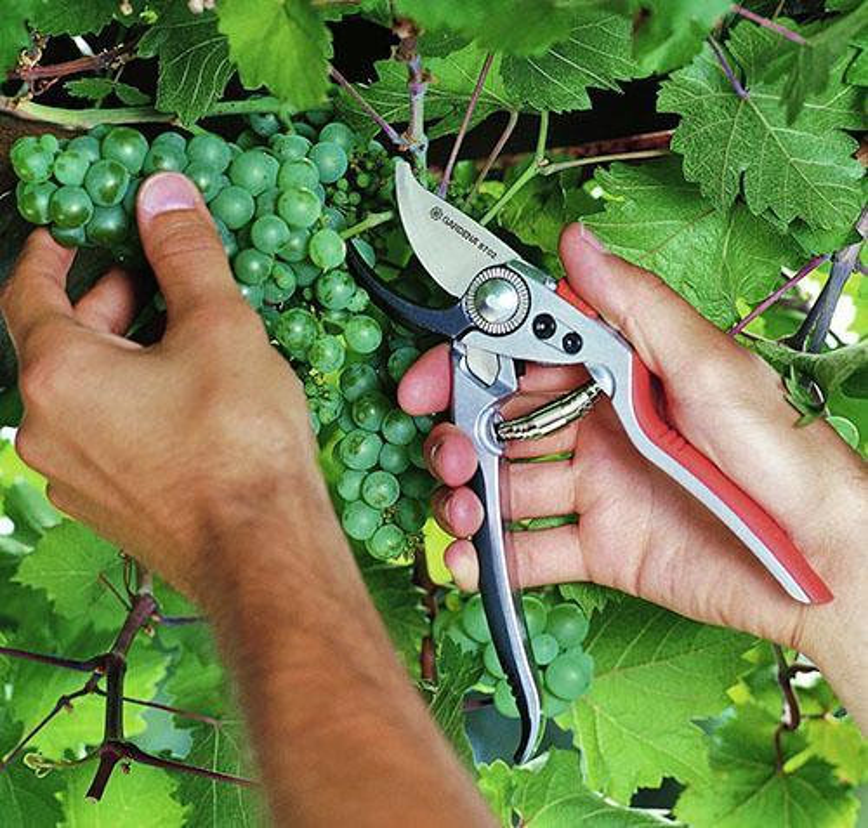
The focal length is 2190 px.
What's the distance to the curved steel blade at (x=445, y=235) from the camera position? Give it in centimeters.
about 76.7cm
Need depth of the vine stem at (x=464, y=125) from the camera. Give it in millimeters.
about 778mm
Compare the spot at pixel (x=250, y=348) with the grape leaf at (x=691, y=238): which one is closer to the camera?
the spot at pixel (x=250, y=348)
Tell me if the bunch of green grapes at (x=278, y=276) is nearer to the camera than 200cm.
yes
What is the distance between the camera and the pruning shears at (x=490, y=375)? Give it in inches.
about 31.0in
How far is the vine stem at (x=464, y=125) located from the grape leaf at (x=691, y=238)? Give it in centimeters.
about 11.6cm
